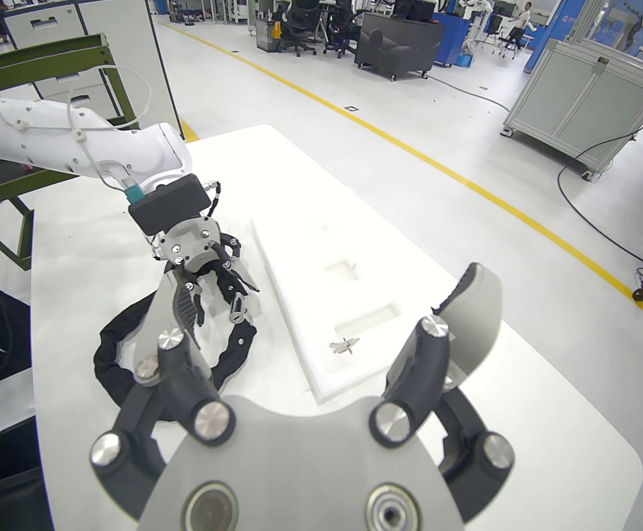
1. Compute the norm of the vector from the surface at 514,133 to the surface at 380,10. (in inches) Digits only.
128.7
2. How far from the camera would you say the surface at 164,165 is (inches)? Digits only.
12.5
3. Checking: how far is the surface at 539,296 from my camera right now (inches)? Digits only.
44.6
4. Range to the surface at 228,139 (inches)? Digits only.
25.3
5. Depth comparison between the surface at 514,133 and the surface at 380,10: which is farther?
surface at 380,10
